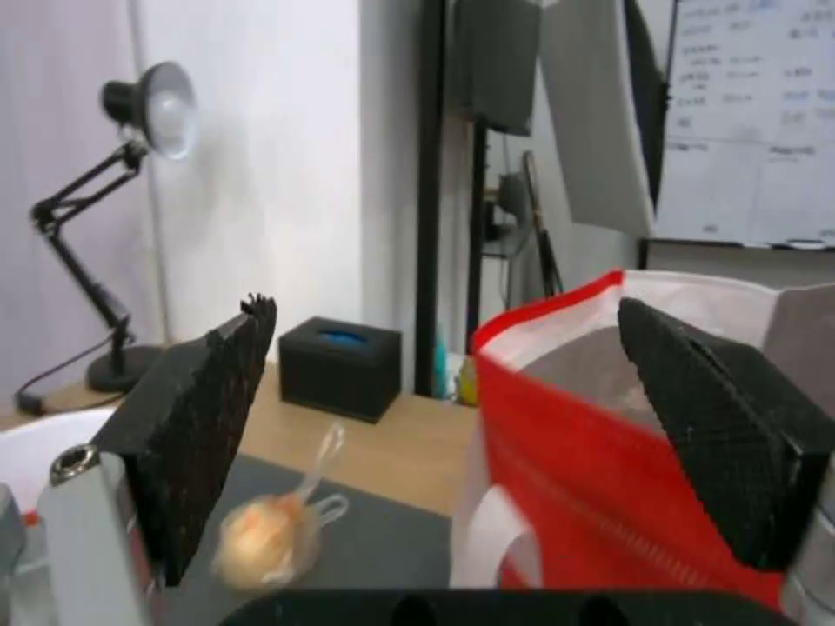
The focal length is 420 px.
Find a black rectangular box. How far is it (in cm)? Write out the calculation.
Position in the image: (344, 366)
Opposite edges: (278, 358), (401, 379)
Span in the image = √((401 − 278)² + (379 − 358)²) = 125 px
Real span ≈ 22.8 cm
Distance from the camera = focal length × real span ÷ span in the image = 420 × 22.8 ÷ 125 = 76.6 cm
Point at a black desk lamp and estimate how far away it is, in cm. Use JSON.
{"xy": [149, 103], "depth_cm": 69.5}
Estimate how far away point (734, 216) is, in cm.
228.3
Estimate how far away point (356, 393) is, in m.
0.733
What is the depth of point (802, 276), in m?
2.321
